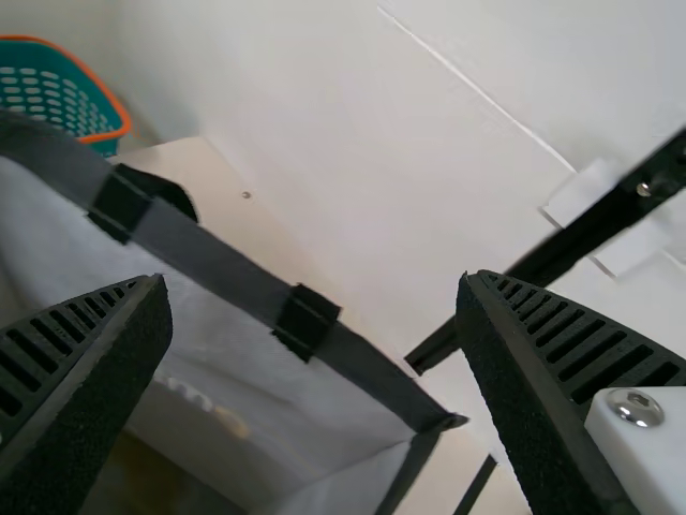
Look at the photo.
**For this image, determine the depth of the point at (502,57). Answer in m. Reply in plain English.**
Relative to the camera, the point at (502,57) sits at a depth of 0.422 meters.

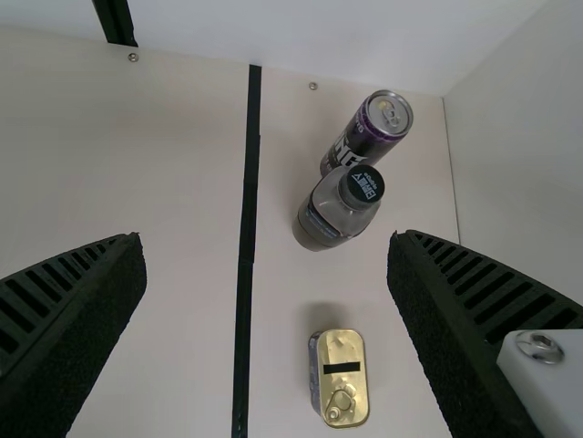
**For this image, determine the depth of the point at (177,70). Answer in m. Reply in plain English.**
Relative to the camera, the point at (177,70) sits at a depth of 0.496 meters.

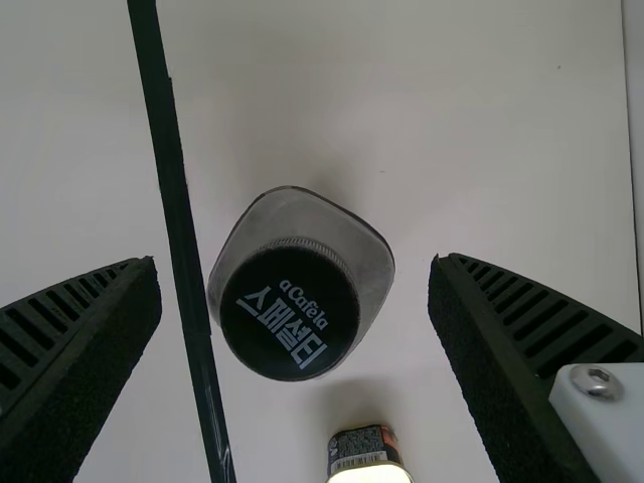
**For this image, determine the depth of the point at (504,372). Answer in m. Reply in plain English.**
Relative to the camera, the point at (504,372) sits at a depth of 0.070 meters.

